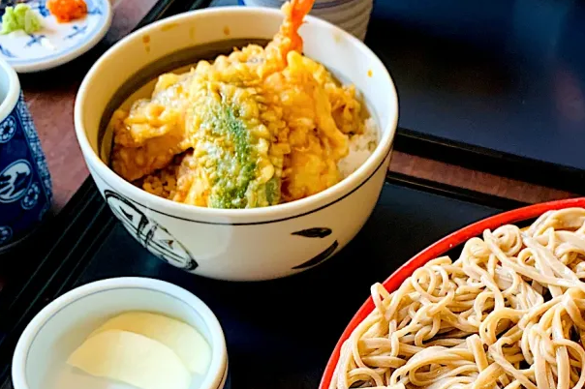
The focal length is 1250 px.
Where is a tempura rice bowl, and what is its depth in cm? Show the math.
Pixel: (239, 226)
Opposite edges: (79, 89), (374, 205)
Apparent size = sqrt((374 - 79)**2 + (205 - 89)**2) = 317 px
True size ~ 11.1 cm
Depth = focal length * true size / apparent size = 1250 * 11.1 / 317 = 43.8 cm
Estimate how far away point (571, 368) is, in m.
0.38
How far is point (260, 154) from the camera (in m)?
0.43
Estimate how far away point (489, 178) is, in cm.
52.5
